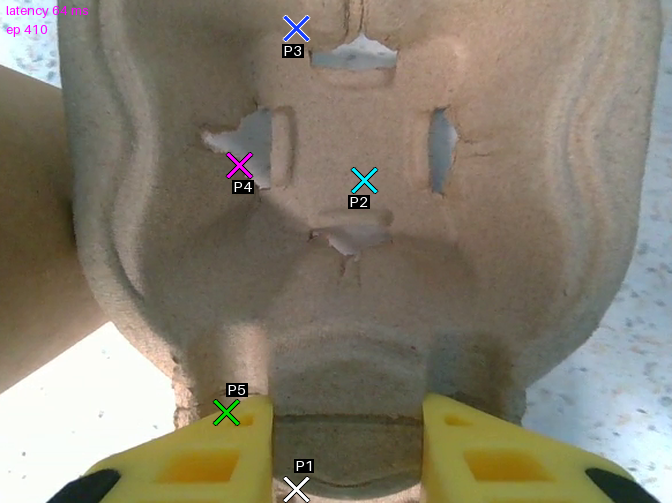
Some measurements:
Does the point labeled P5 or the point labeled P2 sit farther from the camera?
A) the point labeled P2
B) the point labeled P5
A
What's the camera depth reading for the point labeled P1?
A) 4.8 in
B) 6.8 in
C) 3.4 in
C
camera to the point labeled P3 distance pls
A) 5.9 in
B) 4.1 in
B
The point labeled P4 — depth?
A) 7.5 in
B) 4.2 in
B
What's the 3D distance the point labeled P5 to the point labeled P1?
0.8 in
